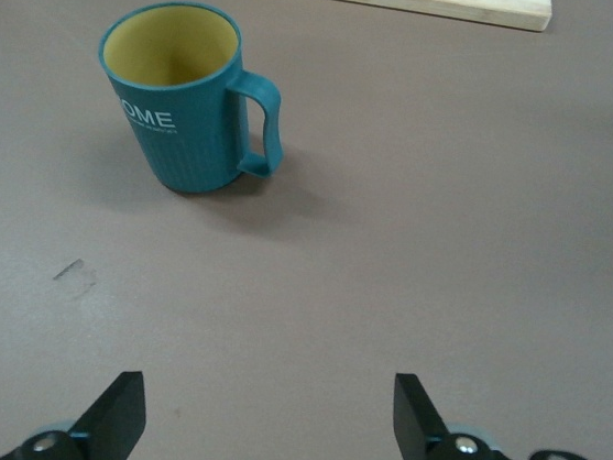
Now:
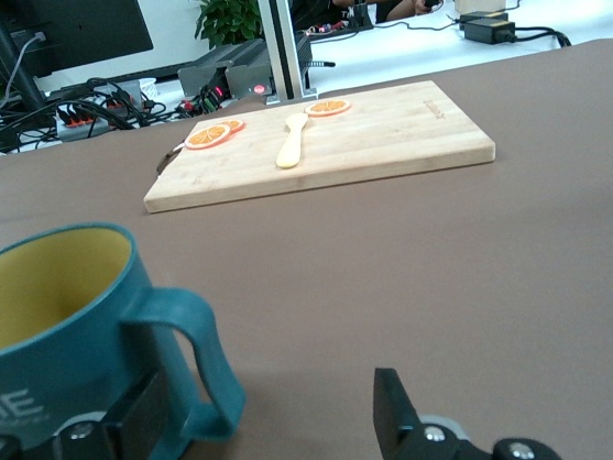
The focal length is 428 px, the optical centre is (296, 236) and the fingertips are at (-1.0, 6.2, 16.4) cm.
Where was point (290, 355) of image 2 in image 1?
[316, 140]
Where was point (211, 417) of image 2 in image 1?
[258, 163]
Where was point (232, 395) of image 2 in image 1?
[276, 154]
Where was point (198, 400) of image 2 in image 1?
[251, 150]
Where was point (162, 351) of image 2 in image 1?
[240, 112]
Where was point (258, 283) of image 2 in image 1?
[306, 80]
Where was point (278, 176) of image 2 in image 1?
out of view
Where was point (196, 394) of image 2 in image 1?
[250, 146]
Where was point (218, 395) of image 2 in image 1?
[269, 152]
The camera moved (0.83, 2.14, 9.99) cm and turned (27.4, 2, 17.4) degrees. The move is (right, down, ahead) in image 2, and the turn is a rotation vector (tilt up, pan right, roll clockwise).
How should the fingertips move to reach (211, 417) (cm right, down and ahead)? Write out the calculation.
In image 1: (258, 163)
Lens distortion: small
Without the rotation = (258, 163) rotated by (-27.4, -2, -17.4) degrees = (252, 388)
Shift in x = 252 - 211 = 41 px
Pixels from centre = 252 - 296 = -44 px
Depth = (focal length * move right - pixels from centre * move ahead) / shift = (428 * 0.83 - (-44) * 9.99) / 41 = (355.24 - (-439.56)) / 41 = 794.8 / 41 = 19.4 cm
Right of the camera = (x - centre x) * depth / focal length = (211 - 296) * 19.4 / 428 = -3.9 cm
Down from the camera = (y - centre y) * depth / focal length = (417 - 236) * 19.4 / 428 = 8.2 cm
Offset = (right, down, depth) - fingertips = (-3.9, 8.2, 19.4) - (-1.0, 6.2, 16.4) = (-2.9, 2.0, 3.0) cm
Would the fingertips close on that exact spot? no
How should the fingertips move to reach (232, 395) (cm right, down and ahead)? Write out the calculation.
In image 1: (276, 154)
Lens distortion: small
Without the rotation = (276, 154) rotated by (-27.4, -2, -17.4) degrees = (268, 373)
Shift in x = 268 - 232 = 36 px
Pixels from centre = 268 - 296 = -28 px
Depth = (focal length * move right - pixels from centre * move ahead) / shift = (428 * 0.83 - (-28) * 9.99) / 36 = (355.24 - (-279.72)) / 36 = 634.96 / 36 = 17.6 cm
Right of the camera = (x - centre x) * depth / focal length = (232 - 296) * 17.6 / 428 = -2.6 cm
Down from the camera = (y - centre y) * depth / focal length = (395 - 236) * 17.6 / 428 = 6.5 cm
Offset = (right, down, depth) - fingertips = (-2.6, 6.5, 17.6) - (-1.0, 6.2, 16.4) = (-1.6, 0.3, 1.2) cm
Would the fingertips close on that exact spot? maybe
